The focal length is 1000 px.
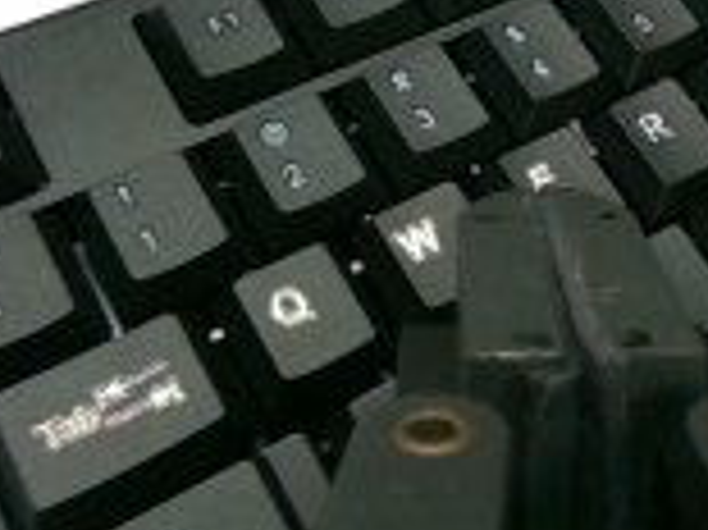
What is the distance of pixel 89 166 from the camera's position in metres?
0.127

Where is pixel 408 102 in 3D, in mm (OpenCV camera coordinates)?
(7, -22, 131)

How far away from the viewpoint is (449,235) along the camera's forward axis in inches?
4.88

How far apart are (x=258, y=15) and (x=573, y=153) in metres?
0.046

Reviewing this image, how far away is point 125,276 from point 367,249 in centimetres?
2.9

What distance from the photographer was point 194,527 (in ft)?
0.356

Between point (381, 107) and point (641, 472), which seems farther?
point (381, 107)

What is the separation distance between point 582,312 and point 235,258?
0.174 feet

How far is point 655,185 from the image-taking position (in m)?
0.130

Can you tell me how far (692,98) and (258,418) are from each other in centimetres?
7.8

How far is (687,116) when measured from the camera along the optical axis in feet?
0.441

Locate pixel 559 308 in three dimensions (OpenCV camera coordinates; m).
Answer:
(0.018, 0.004, 0.084)

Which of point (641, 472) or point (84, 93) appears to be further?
point (84, 93)

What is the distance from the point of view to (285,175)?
125 mm

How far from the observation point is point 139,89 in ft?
0.434

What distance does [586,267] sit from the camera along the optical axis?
88mm

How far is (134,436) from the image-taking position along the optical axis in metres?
0.111

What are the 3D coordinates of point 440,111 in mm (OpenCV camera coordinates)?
(12, -20, 130)

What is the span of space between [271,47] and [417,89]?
0.79 inches

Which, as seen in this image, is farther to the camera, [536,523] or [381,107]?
[381,107]

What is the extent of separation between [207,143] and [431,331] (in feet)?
0.174
